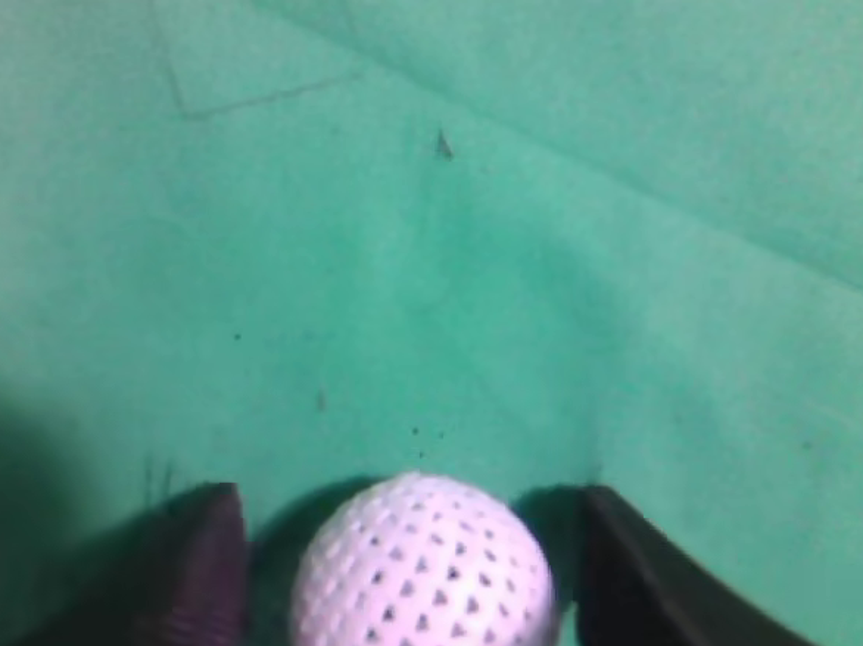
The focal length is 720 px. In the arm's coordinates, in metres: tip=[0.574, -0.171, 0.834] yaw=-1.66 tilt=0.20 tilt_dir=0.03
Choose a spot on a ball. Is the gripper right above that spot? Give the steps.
Ball: pixel (424, 598)
Spot straight below the gripper: (404, 478)
Error right in the picture ~ 0.003 m
Error up in the picture ~ -0.006 m
Picture right, in the arm's axes = (cos(yaw), sin(yaw)) = (cos(-1.66), sin(-1.66)) = (-0.089, -0.996)
Picture up, in the arm's axes = (-sin(yaw), cos(yaw)) = (0.996, -0.089)
Move = error right * picture right + error up * picture up = 0.003 * (-0.089, -0.996) + (-0.006) * (0.996, -0.089) = (-0.006, -0.002) m
Target = tip + move = (0.574, -0.171) + (-0.006, -0.002) = (0.568, -0.173) m
Length of the move = sqrt((-0.006)**2 + (-0.002)**2) = 0.006 m
Lined up (within 0.02 m)? 0.006 < 0.02, so yes
